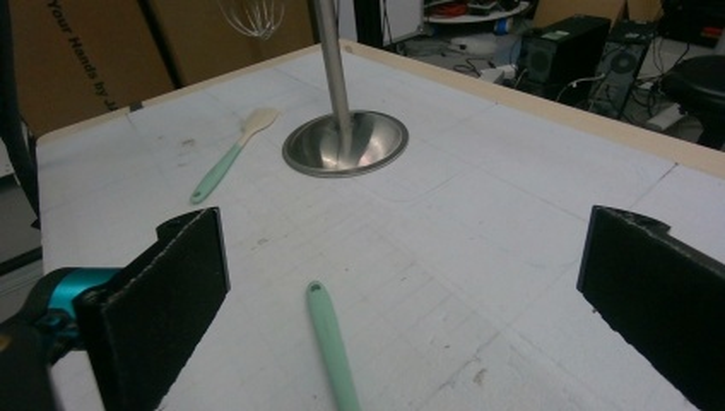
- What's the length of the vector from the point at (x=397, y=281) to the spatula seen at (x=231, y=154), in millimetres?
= 270
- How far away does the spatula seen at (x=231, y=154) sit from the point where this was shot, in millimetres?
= 437
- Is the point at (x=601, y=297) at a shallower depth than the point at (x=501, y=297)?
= yes
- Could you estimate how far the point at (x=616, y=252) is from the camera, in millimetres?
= 78
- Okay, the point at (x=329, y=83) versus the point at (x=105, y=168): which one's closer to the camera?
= point at (x=329, y=83)
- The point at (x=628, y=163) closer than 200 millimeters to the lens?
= no
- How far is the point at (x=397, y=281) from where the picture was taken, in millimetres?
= 271
